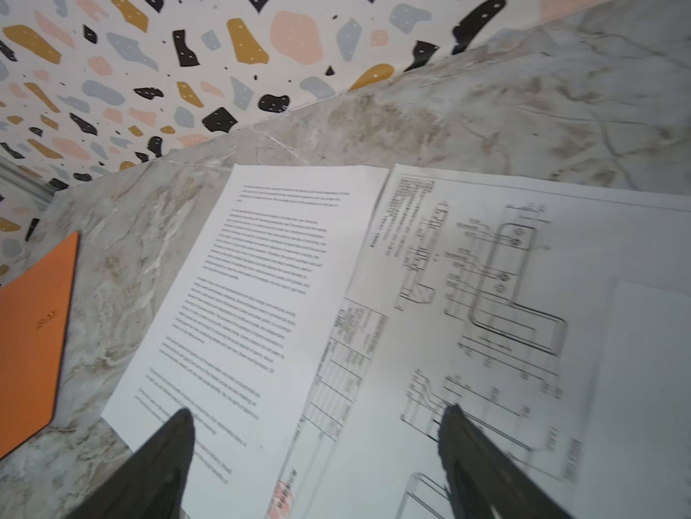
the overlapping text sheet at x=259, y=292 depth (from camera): 27.0 centimeters
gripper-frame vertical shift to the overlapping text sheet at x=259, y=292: down by 6.2 centimeters
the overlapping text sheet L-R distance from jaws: left by 5.2 centimeters
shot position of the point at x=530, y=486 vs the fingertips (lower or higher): lower
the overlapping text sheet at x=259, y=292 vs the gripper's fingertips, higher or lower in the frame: higher
